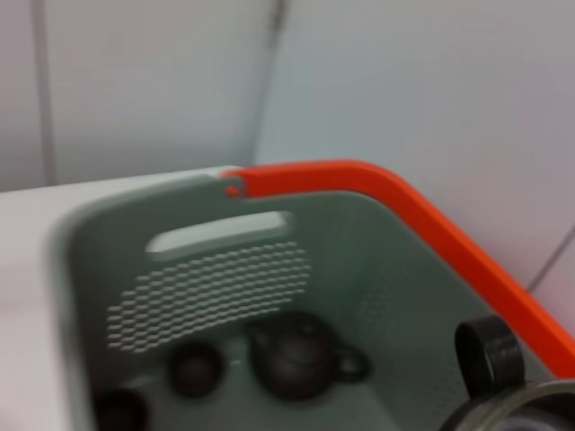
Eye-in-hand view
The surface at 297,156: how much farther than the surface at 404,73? 17.7 cm
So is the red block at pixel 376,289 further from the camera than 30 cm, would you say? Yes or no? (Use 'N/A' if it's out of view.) N/A
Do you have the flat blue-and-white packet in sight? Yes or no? no
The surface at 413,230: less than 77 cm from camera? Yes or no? yes
